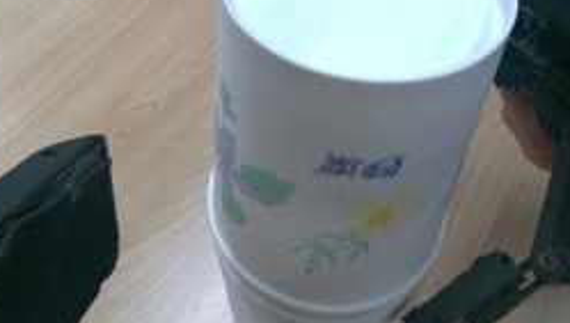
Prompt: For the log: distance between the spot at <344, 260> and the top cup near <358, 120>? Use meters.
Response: roughly 0.044 meters

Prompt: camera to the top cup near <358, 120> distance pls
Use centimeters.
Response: Its depth is about 9.4 centimeters.

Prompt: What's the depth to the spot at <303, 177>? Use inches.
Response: The spot at <303, 177> sits about 4.2 inches away.

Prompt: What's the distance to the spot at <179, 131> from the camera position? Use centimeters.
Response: 30.2 centimeters, roughly.

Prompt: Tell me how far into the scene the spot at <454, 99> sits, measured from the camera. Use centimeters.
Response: Around 9.5 centimeters.

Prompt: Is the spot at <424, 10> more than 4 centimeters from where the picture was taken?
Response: Yes

